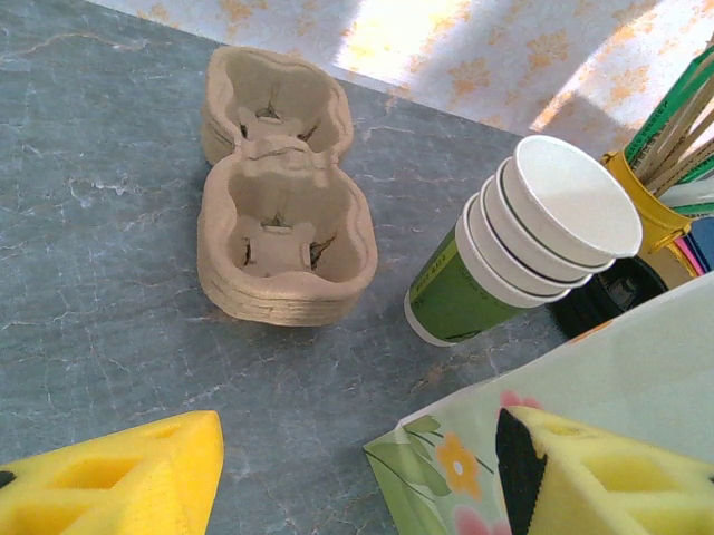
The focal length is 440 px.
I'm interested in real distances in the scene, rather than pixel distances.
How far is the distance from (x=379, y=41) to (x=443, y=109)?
0.123 meters

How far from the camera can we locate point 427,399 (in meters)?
0.329

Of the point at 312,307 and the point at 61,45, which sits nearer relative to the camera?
the point at 312,307

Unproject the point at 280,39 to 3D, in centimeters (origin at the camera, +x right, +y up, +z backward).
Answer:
(-7.9, 25.5, -48.4)

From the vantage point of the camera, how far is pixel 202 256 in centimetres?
24.7

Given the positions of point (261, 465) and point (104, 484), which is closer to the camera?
point (104, 484)

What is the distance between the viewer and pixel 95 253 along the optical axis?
0.290 metres

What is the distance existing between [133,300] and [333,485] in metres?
0.174

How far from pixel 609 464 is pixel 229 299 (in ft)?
0.687

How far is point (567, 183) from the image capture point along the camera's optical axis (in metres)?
0.271

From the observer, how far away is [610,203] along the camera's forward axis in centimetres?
26.7

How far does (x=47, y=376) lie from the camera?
24.4 cm

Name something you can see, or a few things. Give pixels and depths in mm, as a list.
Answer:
- bag (625,369): 127 mm

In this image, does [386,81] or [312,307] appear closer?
[312,307]

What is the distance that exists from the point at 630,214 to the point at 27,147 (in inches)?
15.95

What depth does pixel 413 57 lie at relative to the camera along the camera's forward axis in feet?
1.700

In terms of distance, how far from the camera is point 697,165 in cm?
42.1

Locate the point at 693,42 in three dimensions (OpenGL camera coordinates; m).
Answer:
(0.418, 0.276, -0.533)
